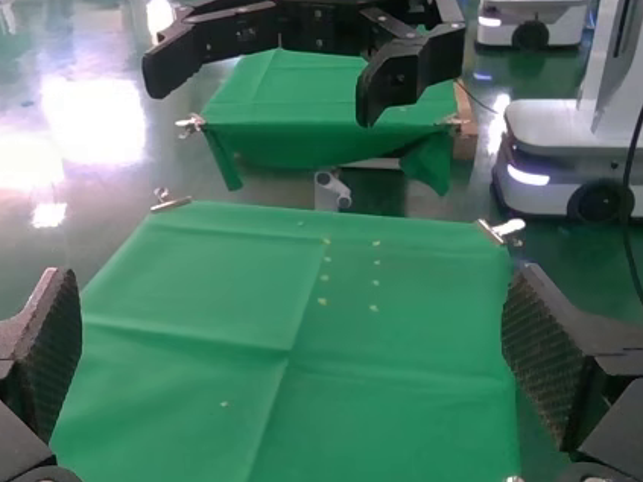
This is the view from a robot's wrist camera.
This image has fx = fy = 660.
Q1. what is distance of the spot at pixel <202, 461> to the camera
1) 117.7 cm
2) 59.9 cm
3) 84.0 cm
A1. 2) 59.9 cm

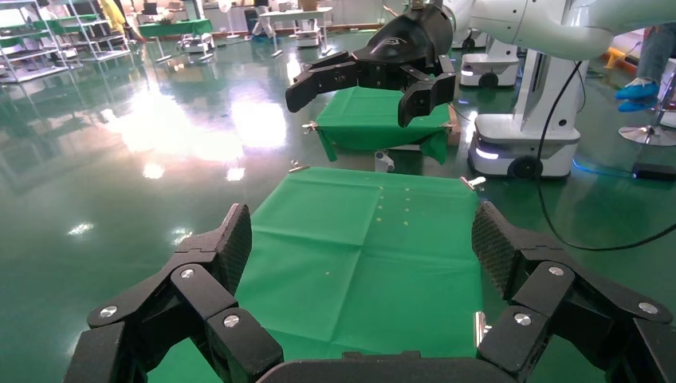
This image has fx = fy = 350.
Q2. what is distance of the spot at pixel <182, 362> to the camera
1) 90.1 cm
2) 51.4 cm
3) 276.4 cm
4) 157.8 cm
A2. 2) 51.4 cm

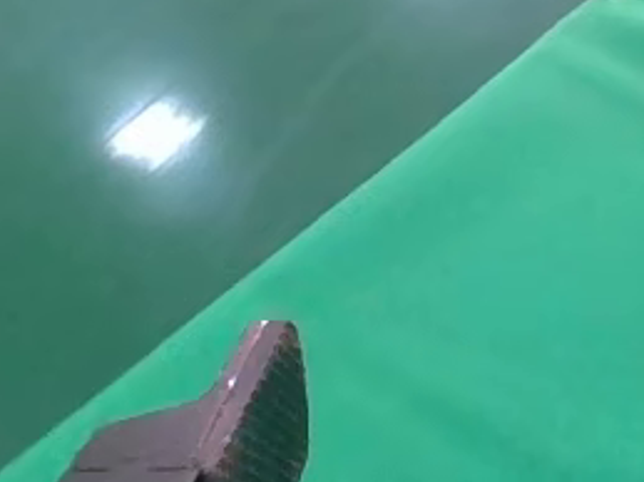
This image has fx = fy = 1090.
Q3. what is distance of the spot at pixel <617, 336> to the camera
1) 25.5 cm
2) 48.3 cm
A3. 2) 48.3 cm

